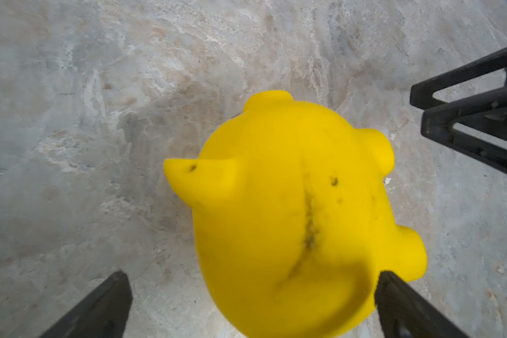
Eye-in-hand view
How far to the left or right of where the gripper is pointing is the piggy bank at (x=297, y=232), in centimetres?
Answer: Right by 1.5 cm.
